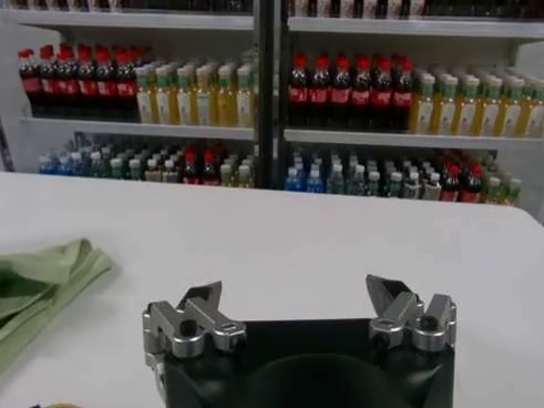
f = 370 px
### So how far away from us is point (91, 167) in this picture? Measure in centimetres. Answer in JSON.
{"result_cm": 145.9}

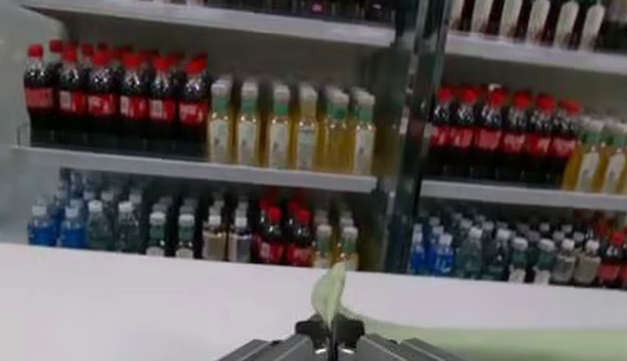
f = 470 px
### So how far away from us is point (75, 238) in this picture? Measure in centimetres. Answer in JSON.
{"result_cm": 116.1}

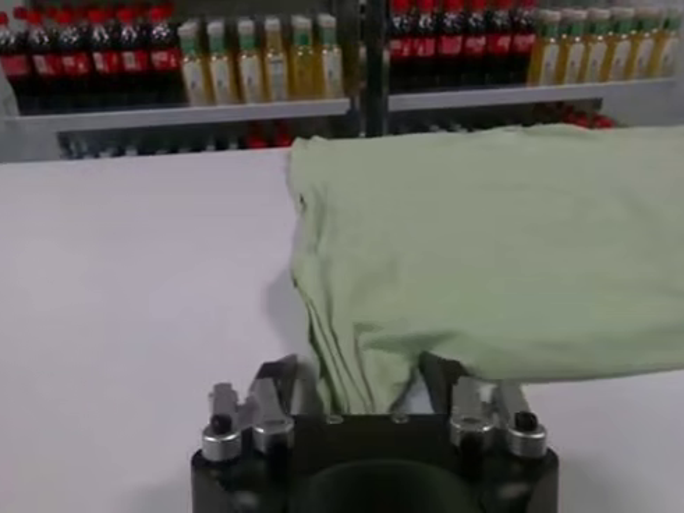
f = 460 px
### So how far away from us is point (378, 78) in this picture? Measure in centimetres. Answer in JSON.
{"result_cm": 115.4}

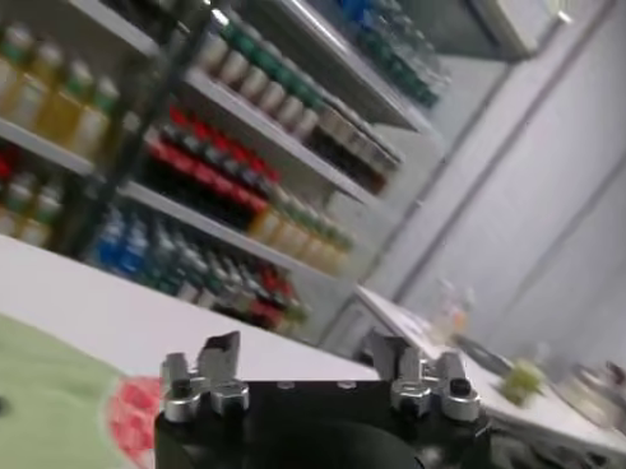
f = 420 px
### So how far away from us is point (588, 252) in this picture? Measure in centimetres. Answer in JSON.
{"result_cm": 301.7}

